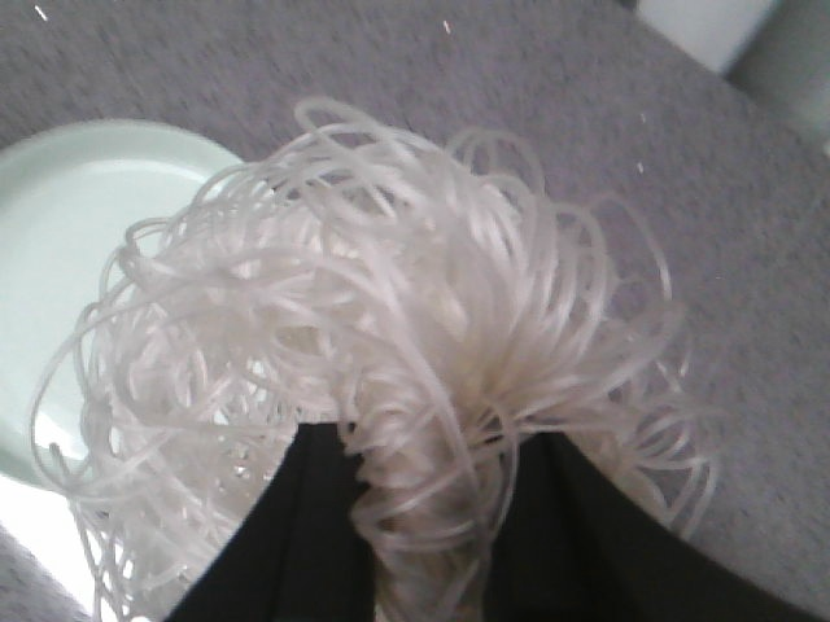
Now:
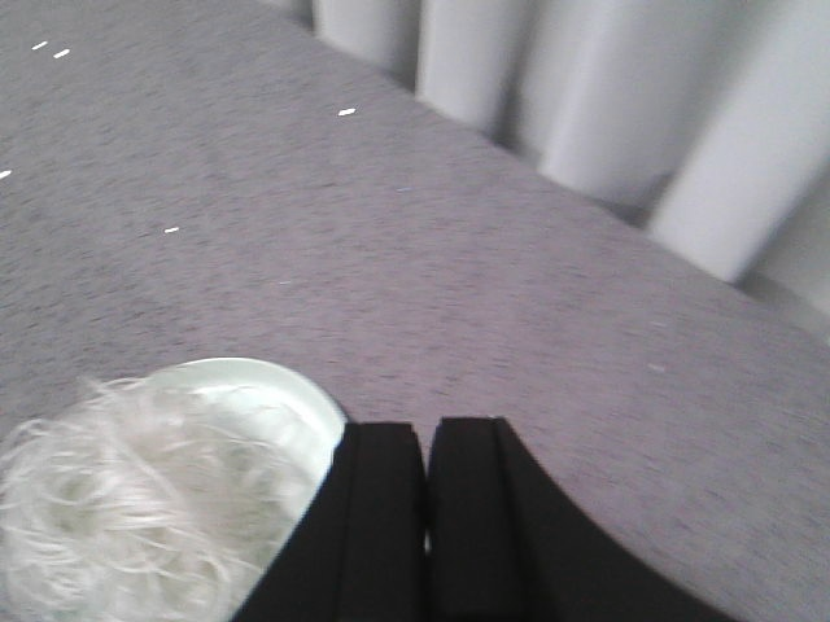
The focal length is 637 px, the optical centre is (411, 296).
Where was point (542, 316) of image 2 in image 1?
[516, 109]
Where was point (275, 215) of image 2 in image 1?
out of view
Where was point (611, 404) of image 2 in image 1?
[586, 209]
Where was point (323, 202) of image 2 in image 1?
out of view
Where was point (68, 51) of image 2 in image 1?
out of view
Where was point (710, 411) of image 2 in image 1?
[689, 219]
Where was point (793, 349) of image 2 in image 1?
[780, 158]
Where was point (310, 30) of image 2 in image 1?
out of view
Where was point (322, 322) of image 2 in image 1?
[256, 99]
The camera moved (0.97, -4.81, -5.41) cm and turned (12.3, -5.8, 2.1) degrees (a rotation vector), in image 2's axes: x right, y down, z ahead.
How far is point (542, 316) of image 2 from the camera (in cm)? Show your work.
Match in image 1: (516, 109)
Lens distortion: small
Corrected for the turn = (516, 109) rotated by (-12.3, 5.8, -2.1) degrees = (574, 244)
Shift in y = 244 - 316 = -72 px
Pixels from centre = 244 - 296 = -52 px
Depth = (focal length × move down - pixels from centre × move ahead) / shift = (637 × (-4.81) - (-52) × (-5.41)) / (-72) = (-3063.97 - 281.32) / (-72) = -3345.29 / (-72) = 46.5 cm
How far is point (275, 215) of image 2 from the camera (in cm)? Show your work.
Match in image 1: out of view, so can't triangulate
Depth ≈ 51.0 cm
